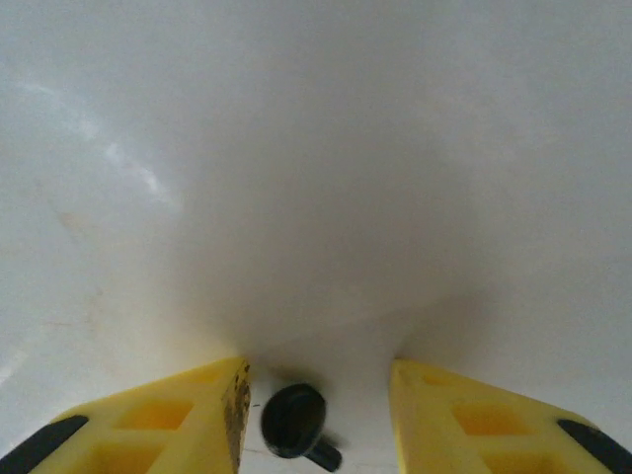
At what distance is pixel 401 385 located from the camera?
0.082 meters

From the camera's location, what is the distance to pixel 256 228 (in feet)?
0.243

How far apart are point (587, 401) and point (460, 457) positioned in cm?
6.5

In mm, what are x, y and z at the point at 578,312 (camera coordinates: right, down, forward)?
(57, 16, 82)

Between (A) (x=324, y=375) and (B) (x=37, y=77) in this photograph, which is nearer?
(B) (x=37, y=77)

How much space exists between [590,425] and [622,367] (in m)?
0.039

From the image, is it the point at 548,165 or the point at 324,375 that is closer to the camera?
the point at 548,165

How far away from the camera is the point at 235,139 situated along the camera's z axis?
6.6 cm

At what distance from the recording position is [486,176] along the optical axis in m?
0.068

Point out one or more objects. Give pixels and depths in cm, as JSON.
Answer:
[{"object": "dark earbud", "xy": [293, 420], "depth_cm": 8.8}]

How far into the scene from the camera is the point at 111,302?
0.278ft

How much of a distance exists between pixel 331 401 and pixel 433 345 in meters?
0.031

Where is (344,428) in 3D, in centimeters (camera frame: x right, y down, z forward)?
(0.8, 5.2, 10.5)

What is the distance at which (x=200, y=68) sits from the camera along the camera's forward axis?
2.37 inches

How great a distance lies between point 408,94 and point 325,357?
0.198 ft

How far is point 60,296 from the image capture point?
0.084m

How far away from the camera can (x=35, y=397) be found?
10.2 cm
